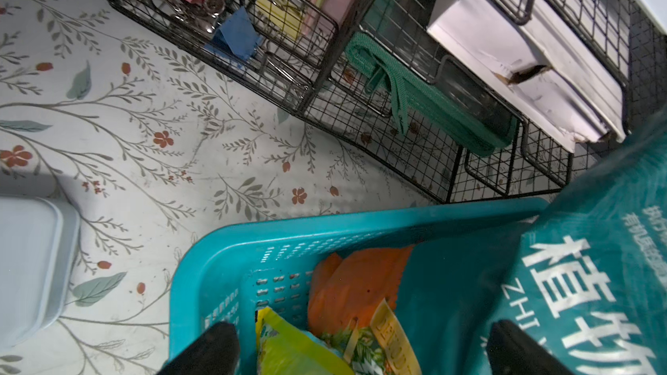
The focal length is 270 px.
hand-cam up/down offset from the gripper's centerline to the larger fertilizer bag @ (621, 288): up by 0.1 cm
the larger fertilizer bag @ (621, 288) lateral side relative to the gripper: right
